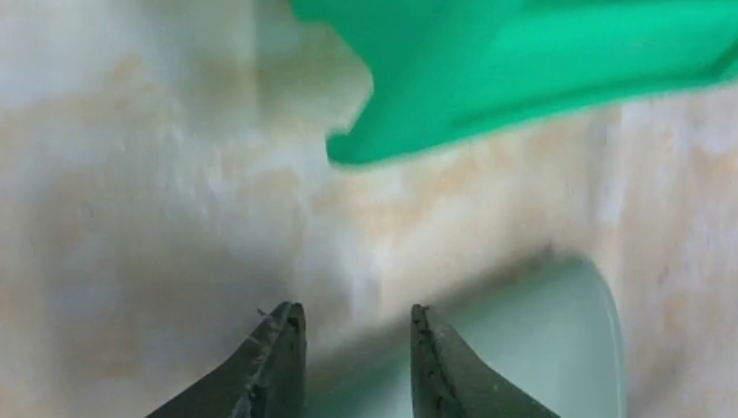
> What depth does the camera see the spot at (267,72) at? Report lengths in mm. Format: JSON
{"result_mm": 142}
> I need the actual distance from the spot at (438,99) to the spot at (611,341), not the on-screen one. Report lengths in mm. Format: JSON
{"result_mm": 134}
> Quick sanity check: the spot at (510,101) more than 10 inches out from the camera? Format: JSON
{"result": false}
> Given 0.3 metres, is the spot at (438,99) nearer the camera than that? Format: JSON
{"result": true}
